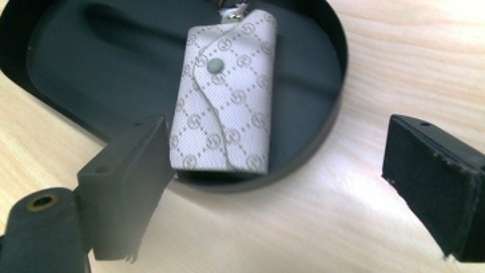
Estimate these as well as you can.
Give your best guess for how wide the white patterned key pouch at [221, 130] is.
58 millimetres.
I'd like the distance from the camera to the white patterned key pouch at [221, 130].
168 millimetres.
